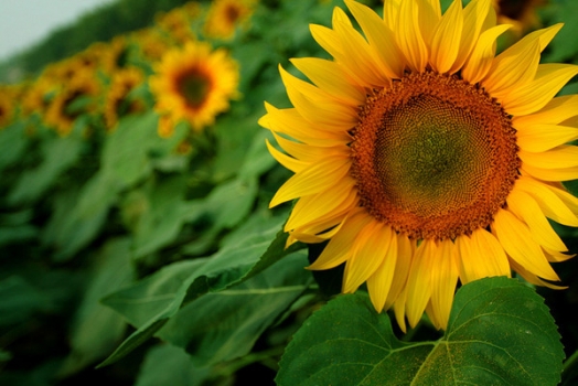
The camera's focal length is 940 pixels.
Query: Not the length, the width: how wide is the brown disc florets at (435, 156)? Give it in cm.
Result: 11.6cm
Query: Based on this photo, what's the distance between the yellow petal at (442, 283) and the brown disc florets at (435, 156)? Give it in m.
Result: 0.092m
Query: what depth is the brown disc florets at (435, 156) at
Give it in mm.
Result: 671mm
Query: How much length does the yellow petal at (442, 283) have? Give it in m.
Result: 0.060m
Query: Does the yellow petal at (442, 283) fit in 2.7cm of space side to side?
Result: yes
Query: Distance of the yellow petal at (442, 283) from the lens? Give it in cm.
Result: 64.6cm
